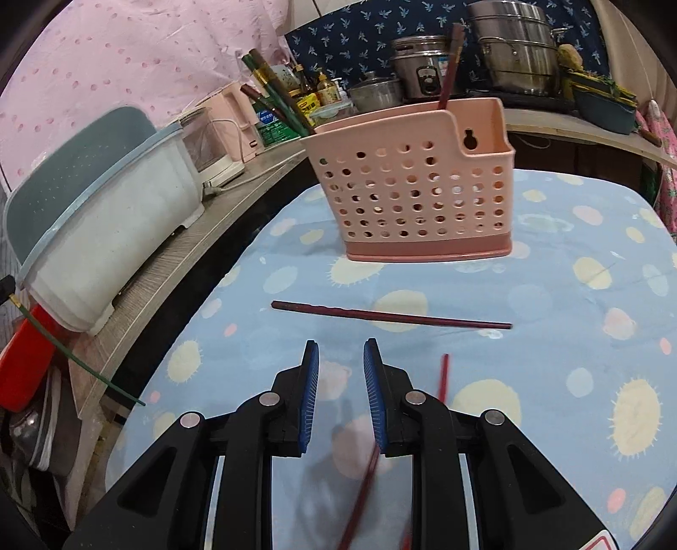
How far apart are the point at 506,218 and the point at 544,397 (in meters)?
0.159

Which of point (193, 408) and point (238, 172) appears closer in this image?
point (193, 408)

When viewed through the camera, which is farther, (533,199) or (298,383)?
(533,199)

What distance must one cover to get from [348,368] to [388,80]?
0.906 meters

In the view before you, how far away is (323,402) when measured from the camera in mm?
189

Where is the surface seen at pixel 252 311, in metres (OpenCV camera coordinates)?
(-0.103, 0.031, 0.295)

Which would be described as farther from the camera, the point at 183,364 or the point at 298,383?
the point at 183,364

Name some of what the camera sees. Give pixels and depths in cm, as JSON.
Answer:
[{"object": "dark red chopstick", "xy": [389, 315], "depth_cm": 22.5}, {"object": "pink perforated plastic utensil holder", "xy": [417, 199], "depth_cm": 21.6}]

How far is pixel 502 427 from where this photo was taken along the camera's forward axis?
2.15 inches

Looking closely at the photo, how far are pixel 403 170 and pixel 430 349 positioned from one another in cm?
14.6

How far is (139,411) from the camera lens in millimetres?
236

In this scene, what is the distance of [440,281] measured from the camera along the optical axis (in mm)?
232

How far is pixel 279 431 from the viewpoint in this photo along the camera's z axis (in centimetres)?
6.5

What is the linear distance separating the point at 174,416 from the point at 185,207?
349 millimetres

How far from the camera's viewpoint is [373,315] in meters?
0.232

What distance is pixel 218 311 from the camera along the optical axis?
1.037ft

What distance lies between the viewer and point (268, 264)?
352 mm

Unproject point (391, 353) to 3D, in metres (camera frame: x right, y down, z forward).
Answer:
(0.040, 0.054, 0.200)
